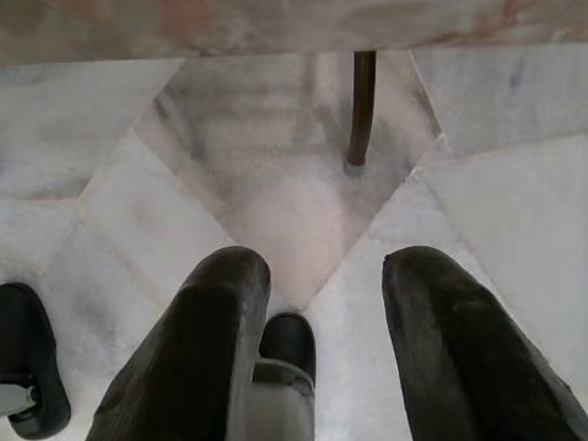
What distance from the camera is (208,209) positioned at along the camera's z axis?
2.098 ft

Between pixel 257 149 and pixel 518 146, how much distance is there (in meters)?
0.338

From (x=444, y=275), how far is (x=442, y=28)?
0.296 meters

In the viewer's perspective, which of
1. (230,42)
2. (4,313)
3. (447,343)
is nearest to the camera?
(447,343)

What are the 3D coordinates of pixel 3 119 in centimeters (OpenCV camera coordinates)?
(-37.2, -12.9, 63.1)

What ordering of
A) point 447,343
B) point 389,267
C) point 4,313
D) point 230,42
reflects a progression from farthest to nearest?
point 4,313, point 230,42, point 389,267, point 447,343

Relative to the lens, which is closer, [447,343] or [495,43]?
[447,343]

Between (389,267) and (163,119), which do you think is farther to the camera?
(163,119)

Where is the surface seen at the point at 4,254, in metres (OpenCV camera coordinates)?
(-0.376, 0.044, 0.637)

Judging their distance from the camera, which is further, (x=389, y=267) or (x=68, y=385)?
(x=68, y=385)

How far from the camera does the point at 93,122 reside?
633 millimetres

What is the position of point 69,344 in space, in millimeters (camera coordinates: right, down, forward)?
(-295, 162, 644)

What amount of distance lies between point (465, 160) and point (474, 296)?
606 mm

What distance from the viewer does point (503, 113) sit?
25.13 inches

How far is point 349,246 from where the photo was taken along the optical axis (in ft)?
2.106

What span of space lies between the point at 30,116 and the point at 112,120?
0.345 feet

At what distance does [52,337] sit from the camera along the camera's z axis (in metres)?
0.636

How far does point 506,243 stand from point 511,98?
0.613 ft

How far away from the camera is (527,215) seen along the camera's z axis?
645 millimetres

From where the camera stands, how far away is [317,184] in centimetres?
63.9

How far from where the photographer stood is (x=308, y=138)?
2.091 ft

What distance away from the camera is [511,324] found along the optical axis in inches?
2.74

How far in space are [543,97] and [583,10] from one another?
355 mm
